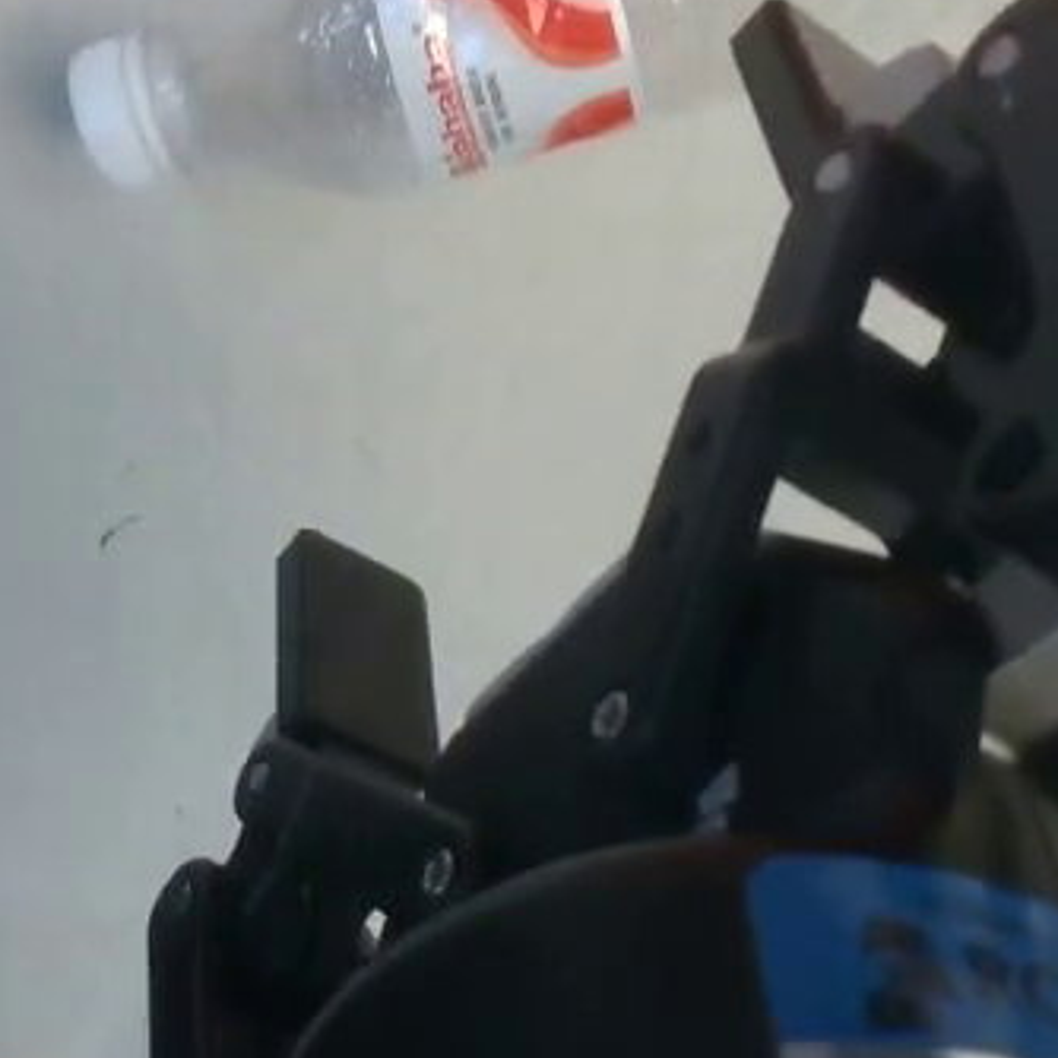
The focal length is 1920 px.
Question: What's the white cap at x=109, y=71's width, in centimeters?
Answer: ~1.7 cm

